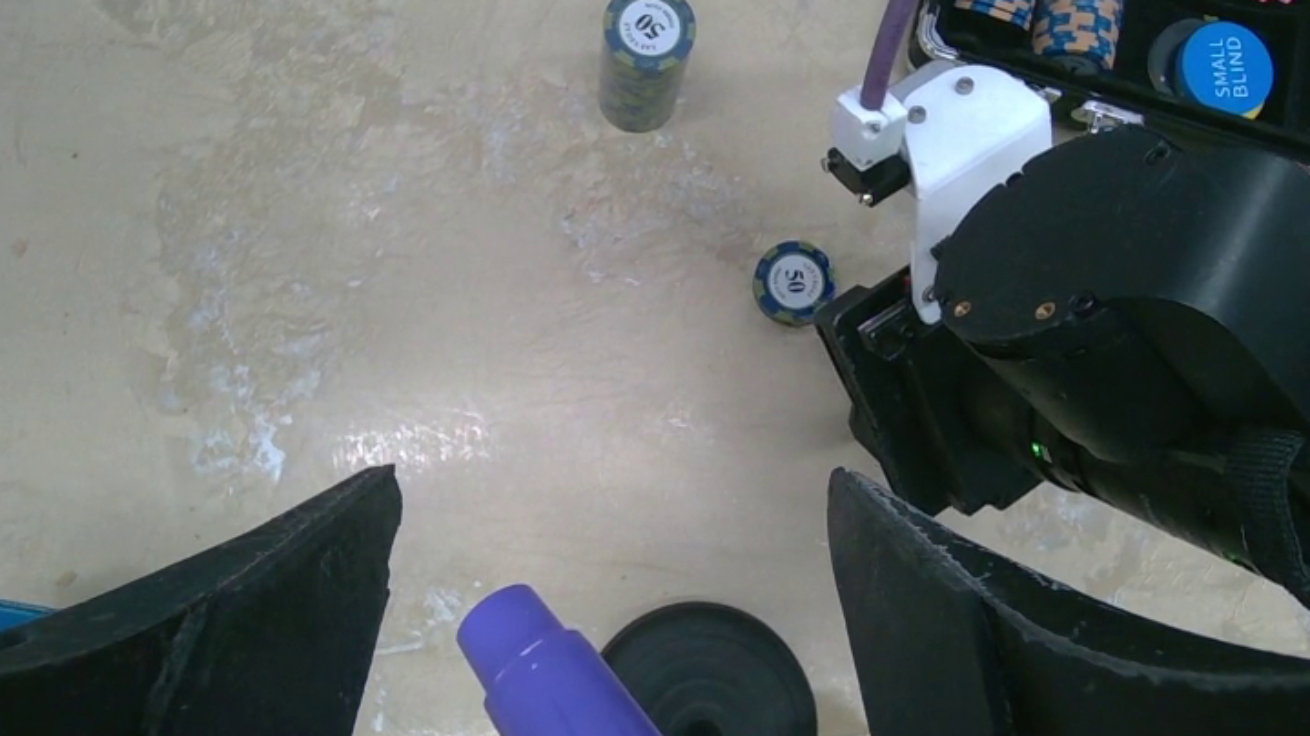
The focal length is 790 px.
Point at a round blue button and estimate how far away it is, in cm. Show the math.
Position in the image: (1225, 79)
Edges: (1181, 53), (1272, 79)
Span in the image = √((1272 − 1181)² + (79 − 53)²) = 95 px
Physical span ≈ 5.0 cm
Distance from the camera = focal length × physical span / span in the image = 790 × 5.0 / 95 = 41.6 cm
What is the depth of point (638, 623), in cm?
35.9
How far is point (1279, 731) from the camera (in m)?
0.047
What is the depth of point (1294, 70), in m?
0.409
